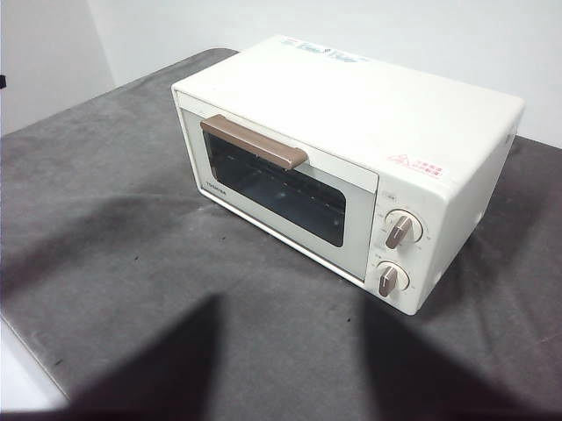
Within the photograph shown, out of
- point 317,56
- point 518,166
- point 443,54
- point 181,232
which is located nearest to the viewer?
point 317,56

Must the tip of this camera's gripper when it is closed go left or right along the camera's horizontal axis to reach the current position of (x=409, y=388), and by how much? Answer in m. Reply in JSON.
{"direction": "right", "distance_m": 0.023}

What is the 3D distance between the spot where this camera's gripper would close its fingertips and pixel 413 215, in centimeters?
25.8

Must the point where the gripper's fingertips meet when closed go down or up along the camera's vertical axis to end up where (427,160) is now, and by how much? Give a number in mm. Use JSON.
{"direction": "up", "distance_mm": 74}

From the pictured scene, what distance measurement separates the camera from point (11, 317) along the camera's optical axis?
489 mm

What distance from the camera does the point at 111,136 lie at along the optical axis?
0.786 m

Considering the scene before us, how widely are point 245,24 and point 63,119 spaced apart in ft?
1.585

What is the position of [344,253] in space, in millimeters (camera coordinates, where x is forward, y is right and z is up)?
(460, 66, -52)

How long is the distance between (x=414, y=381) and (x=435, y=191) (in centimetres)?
27.7

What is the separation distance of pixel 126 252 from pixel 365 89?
0.390 m

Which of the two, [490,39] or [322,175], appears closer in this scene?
[322,175]

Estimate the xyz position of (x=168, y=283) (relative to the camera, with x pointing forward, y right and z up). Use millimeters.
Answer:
(518, -157, -98)

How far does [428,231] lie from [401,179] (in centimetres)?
5.4

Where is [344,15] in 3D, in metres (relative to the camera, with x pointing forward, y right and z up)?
(0.811, 0.115, 0.396)

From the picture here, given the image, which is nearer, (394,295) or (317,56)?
(394,295)

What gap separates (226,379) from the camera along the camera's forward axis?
0.423 meters

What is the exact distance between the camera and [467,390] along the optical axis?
0.231 feet

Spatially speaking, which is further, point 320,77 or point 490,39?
point 490,39

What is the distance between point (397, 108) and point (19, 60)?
1421 mm

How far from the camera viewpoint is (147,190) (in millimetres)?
660

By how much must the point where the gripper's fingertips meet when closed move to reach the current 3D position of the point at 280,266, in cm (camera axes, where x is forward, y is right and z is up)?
(40.9, -1.1, -4.7)

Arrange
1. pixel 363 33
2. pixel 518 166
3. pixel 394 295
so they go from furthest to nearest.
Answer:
pixel 363 33 → pixel 518 166 → pixel 394 295

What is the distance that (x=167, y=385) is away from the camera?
77mm

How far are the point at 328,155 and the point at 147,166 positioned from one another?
1.433ft

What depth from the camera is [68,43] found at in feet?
4.678

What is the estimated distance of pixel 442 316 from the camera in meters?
0.467

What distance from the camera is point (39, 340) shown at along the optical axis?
465 mm
